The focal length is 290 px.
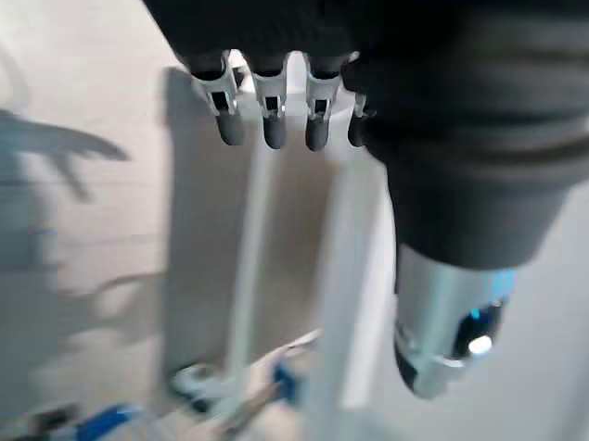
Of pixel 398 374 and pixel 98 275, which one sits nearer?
pixel 398 374

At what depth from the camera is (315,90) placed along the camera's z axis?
0.495 ft

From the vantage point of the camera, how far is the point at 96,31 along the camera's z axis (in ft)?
1.488

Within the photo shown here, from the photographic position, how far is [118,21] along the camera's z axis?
461mm

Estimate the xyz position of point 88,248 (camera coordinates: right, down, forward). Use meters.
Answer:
(-0.362, 0.050, 0.518)

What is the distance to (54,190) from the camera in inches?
18.59

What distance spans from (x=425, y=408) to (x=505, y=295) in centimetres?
19.8

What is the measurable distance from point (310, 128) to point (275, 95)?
0.030m

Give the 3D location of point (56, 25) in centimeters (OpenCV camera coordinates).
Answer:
(-33.8, -27.7, 42.8)

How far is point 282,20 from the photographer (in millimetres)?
62

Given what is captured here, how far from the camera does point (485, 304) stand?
0.207 feet

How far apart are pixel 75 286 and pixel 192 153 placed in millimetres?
316

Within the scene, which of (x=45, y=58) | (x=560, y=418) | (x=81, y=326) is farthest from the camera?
(x=81, y=326)

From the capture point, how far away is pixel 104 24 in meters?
0.455

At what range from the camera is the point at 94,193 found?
19.95 inches

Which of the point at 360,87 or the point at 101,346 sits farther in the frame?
the point at 101,346

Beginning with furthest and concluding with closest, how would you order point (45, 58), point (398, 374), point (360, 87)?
1. point (45, 58)
2. point (398, 374)
3. point (360, 87)

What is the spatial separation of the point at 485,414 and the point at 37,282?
624 mm

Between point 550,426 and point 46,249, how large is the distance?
648mm

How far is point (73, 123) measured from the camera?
46.9cm

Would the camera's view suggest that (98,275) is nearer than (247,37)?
No

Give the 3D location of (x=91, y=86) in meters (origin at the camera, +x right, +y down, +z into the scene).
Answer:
(-0.316, -0.208, 0.470)

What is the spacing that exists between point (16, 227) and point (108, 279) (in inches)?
6.28
